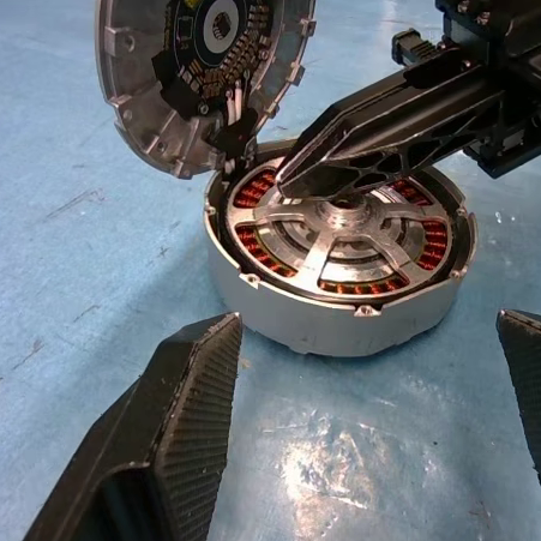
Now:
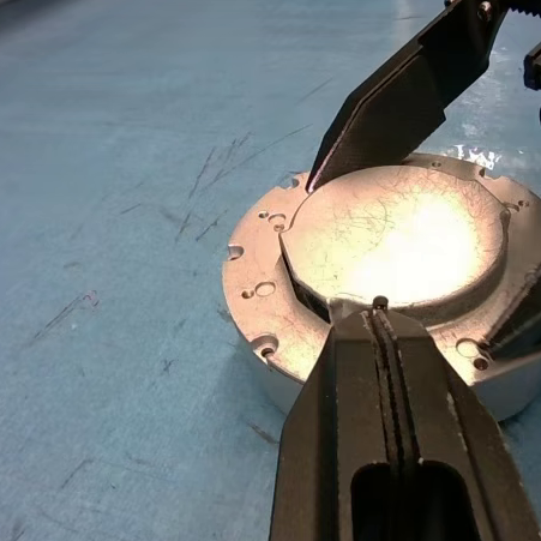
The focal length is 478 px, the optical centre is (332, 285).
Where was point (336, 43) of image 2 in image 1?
[327, 30]
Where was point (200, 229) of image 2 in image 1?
hidden
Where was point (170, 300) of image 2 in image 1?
[168, 206]
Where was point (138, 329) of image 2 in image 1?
[139, 222]
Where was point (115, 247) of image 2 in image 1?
[120, 159]
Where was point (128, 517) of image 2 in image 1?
[129, 346]
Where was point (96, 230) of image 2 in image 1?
[102, 143]
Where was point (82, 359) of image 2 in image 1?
[90, 237]
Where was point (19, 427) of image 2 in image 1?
[36, 278]
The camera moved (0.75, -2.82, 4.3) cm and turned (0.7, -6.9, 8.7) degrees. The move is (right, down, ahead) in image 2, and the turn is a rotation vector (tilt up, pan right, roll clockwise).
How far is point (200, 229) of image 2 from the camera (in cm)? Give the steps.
Match in image 1: hidden, so can't triangulate
Depth ≈ 19.8 cm
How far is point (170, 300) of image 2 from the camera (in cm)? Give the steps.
Match in image 1: (168, 206)
Lens distortion: small
With the camera's turn undone = (168, 206) rotated by (-0.7, 6.9, -8.7) degrees = (221, 235)
Disparity in y = 235 - 300 = -65 px
Pixels from centre = 235 - 285 = -50 px
Depth = (focal length × move down - pixels from centre × move ahead) / disparity = (478 × (-2.82) - (-50) × 4.3) / (-65) = (-1347.96 - (-215)) / (-65) = -1132.96 / (-65) = 17.4 cm
